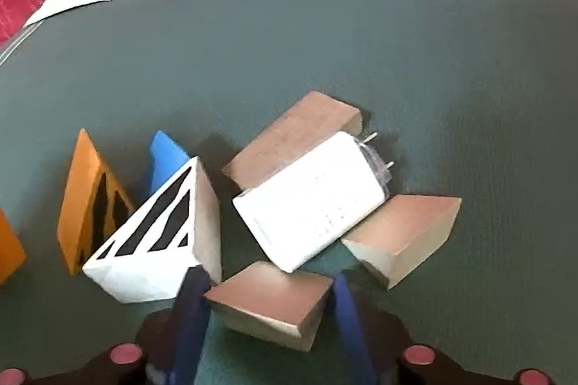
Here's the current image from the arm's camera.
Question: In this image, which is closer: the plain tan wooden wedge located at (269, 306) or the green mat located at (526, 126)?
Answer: It looks like the plain tan wooden wedge is nearer.

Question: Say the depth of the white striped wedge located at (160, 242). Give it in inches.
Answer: Roughly 4.8 in from the viewpoint.

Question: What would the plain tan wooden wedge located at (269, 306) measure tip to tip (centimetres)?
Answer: I'd put the plain tan wooden wedge located at (269, 306) at 3.6 cm.

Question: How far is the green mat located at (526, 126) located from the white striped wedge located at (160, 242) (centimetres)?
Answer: roughly 16.5 cm

